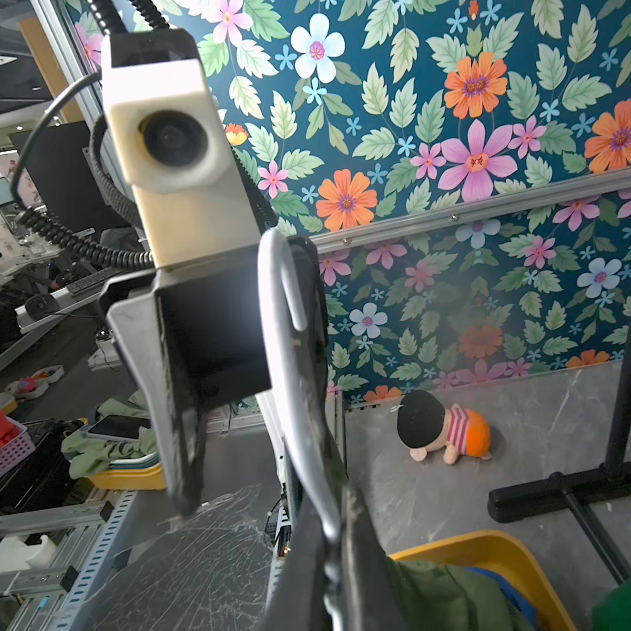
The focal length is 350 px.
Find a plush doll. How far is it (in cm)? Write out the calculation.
Location: (431, 428)
Edges: (397, 423), (489, 433)
Apparent span = √((489 − 397)² + (433 − 423)²) = 93 px
True span ≈ 16.7 cm
Depth = focal length × true span / apparent span = 350 × 16.7 / 93 = 62.8 cm
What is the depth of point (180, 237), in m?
0.16
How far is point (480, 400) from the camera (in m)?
0.80
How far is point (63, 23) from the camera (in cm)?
55.9
